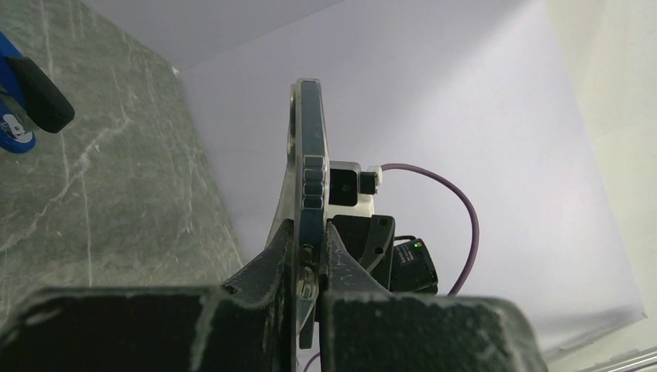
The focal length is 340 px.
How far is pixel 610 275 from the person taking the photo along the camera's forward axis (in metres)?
0.767

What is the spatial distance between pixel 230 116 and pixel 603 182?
0.893 m

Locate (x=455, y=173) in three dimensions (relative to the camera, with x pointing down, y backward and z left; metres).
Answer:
(-0.035, -0.783, -0.299)

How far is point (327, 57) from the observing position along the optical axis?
803 millimetres

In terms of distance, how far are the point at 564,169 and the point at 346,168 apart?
26.94 inches

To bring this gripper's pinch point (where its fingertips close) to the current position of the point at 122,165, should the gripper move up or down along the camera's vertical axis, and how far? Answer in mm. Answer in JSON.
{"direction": "up", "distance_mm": 49}

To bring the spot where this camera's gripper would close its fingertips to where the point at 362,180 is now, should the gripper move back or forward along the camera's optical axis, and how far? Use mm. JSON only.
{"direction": "forward", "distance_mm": 190}

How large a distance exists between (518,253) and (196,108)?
0.848m

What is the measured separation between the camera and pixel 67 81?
0.415 metres

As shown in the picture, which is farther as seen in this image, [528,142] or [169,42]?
[528,142]

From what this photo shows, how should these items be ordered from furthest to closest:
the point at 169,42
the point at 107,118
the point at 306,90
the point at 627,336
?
the point at 627,336, the point at 169,42, the point at 107,118, the point at 306,90

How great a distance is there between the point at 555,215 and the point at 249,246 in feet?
2.385

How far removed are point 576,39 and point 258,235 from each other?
91.2 cm

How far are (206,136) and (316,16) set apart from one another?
15.53 inches

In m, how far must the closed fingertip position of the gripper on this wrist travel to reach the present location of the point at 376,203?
0.654

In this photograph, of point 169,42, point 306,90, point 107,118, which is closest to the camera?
point 306,90

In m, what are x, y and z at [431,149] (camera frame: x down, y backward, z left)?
(-0.090, -0.786, -0.245)

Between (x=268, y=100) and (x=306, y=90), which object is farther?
(x=268, y=100)

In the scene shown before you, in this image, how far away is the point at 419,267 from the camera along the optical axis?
14.42 inches

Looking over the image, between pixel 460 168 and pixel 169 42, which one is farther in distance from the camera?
pixel 460 168

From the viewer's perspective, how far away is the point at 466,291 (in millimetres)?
783

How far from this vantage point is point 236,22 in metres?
0.723

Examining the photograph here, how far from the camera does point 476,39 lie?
0.780 m

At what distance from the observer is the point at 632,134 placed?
32.35 inches

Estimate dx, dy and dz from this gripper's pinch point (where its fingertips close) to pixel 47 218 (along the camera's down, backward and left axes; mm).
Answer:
(12, -167, 262)

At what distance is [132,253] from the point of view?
0.411 metres

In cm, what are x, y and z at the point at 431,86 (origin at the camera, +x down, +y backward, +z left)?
(-24.0, -78.6, -24.6)
